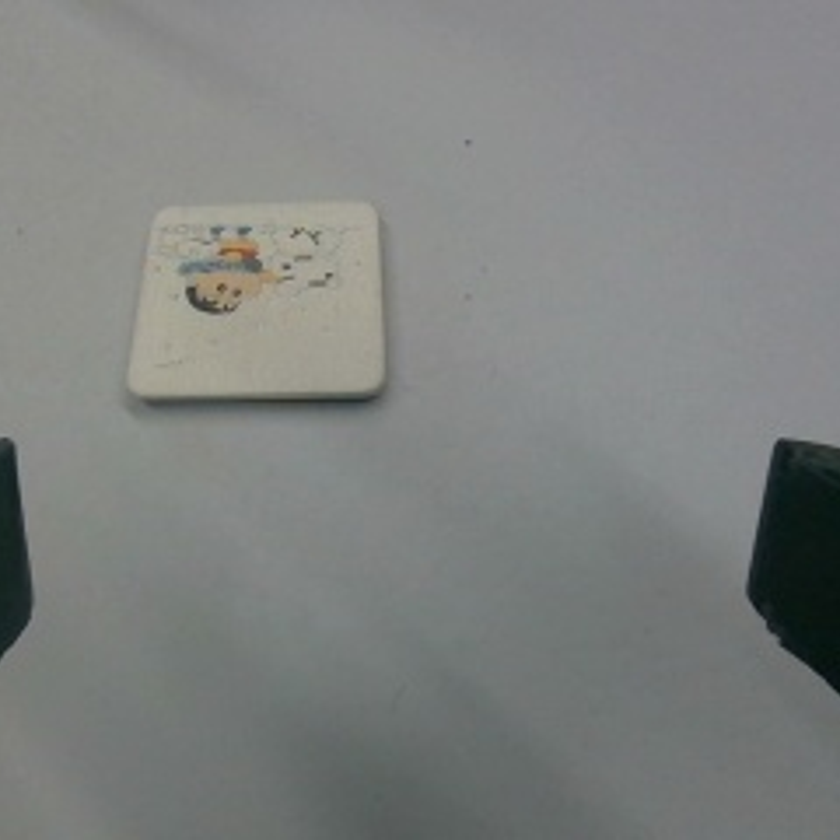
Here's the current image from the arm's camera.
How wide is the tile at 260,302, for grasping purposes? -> 5.8 centimetres
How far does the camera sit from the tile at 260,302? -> 18.0 centimetres
